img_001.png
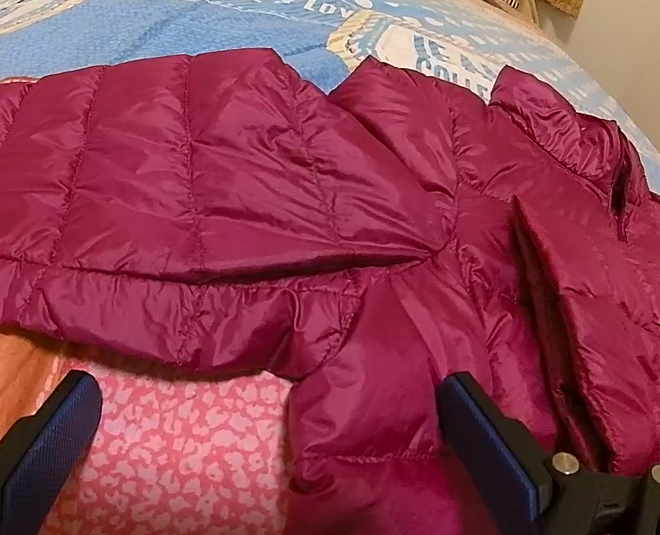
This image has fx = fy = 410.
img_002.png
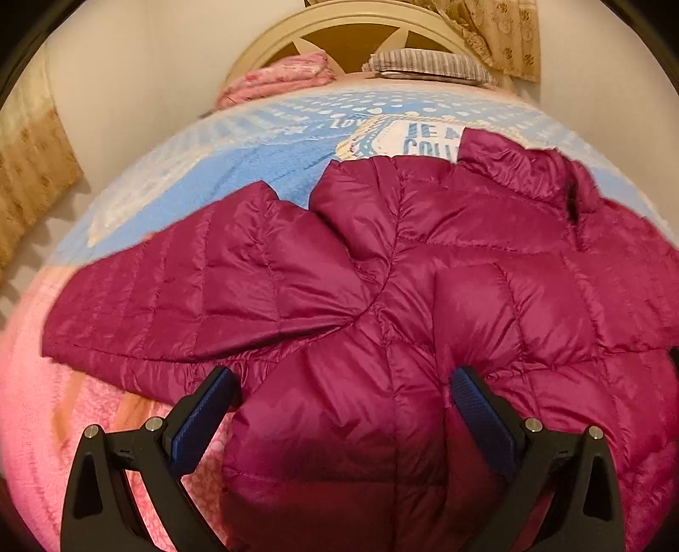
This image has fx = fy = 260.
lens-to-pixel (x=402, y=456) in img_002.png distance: 0.083 metres.
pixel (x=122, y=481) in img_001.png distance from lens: 0.088 metres.
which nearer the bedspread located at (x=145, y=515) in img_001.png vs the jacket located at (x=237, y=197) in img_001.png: The bedspread.
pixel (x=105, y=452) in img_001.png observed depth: 0.091 metres.
